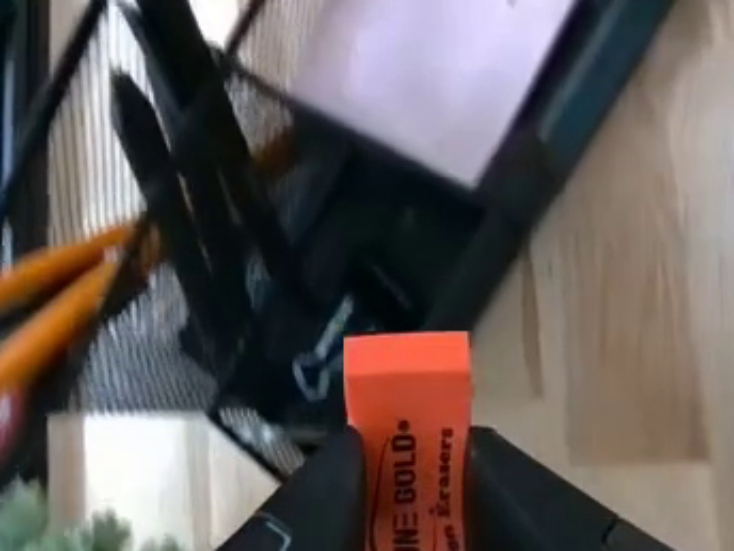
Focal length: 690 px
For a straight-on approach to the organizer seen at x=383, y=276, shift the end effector 5 millimetres to the left and 1 millimetre up.
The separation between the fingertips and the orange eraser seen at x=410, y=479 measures 11 millimetres.
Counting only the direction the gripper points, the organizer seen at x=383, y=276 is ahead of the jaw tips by 118 millimetres.
